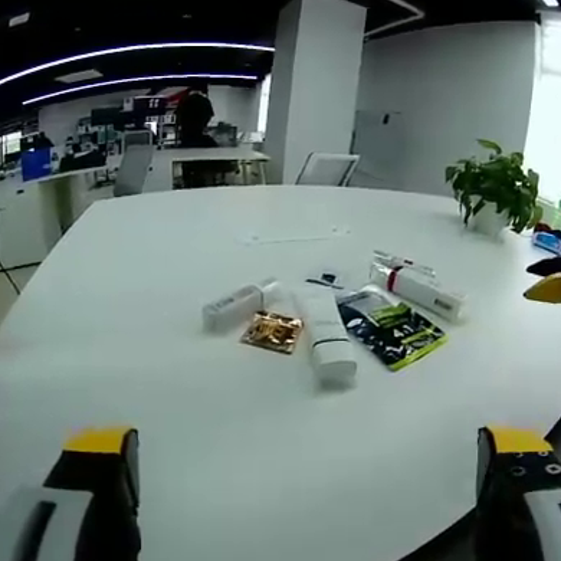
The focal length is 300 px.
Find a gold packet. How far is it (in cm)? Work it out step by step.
Location: (271, 331)
Edge pixels: (249, 325), (297, 337)
Apparent size = √((297 − 249)² + (337 − 325)²) = 49 px
Real size ≈ 6.4 cm
Depth = focal length × real size ÷ apparent size = 300 × 6.4 ÷ 49 = 39.2 cm
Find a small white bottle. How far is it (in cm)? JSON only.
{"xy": [333, 350], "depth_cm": 31.0}
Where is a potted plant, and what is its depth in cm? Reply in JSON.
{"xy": [495, 194], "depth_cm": 82.7}
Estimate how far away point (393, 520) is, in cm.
18.0
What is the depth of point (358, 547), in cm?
15.9
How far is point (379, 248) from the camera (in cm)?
66.8
